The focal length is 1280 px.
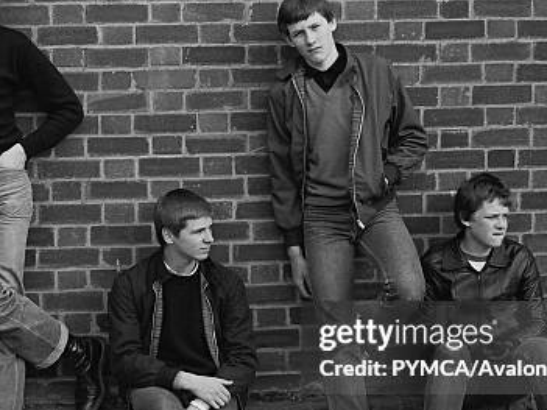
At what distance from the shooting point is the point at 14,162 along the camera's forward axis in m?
4.93

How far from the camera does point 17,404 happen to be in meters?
4.87

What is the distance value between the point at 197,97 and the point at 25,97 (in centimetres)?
69

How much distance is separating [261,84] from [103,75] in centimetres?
64

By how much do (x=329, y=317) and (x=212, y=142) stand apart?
851 millimetres

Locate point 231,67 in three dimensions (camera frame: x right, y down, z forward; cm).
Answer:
(-17, -56, 519)

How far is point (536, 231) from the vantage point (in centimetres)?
539

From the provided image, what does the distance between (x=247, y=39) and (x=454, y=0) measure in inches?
34.0

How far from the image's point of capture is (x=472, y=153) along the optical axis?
534 cm

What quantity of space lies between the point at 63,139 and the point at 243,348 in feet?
3.64

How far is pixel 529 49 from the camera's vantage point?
5.33 meters

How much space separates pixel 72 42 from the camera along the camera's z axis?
5.10 metres

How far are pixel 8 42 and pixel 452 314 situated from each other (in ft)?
6.61

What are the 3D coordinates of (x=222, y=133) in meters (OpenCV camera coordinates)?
(-0.21, -0.29, 5.21)

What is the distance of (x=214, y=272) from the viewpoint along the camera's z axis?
4.93 metres

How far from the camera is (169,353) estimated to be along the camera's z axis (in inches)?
191

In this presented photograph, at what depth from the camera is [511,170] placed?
5362mm

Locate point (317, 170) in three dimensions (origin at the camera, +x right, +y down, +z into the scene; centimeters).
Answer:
(17, -14, 512)
